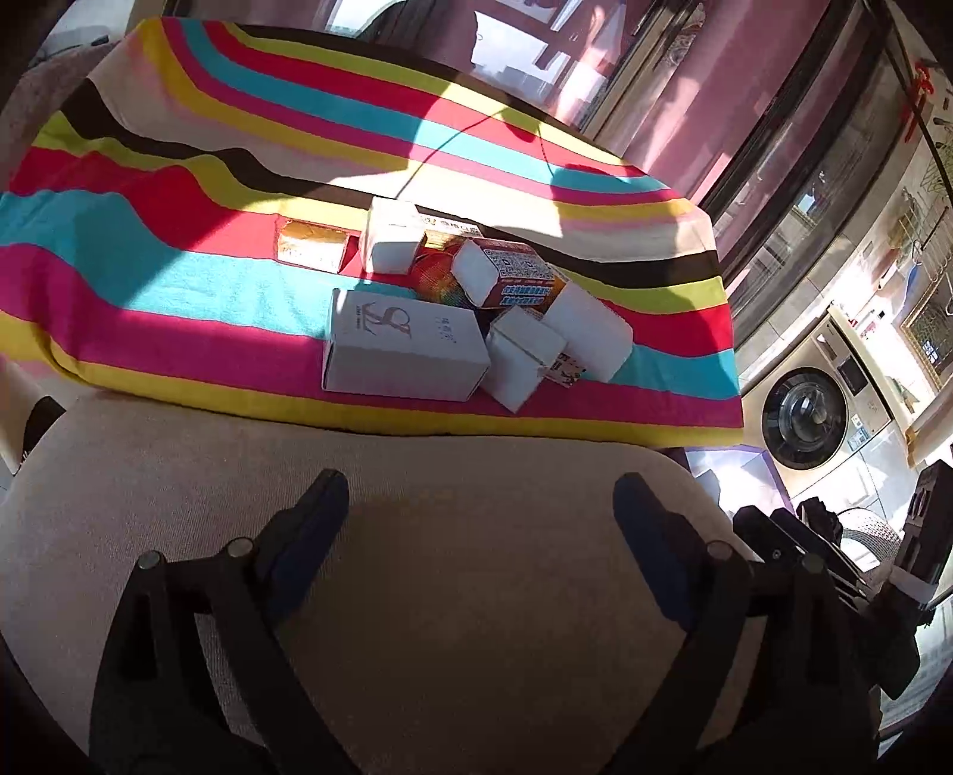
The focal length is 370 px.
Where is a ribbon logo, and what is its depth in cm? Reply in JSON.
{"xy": [368, 318], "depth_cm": 17.1}
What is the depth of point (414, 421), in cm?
19.0
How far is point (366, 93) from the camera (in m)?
0.41
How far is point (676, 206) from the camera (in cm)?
49.6
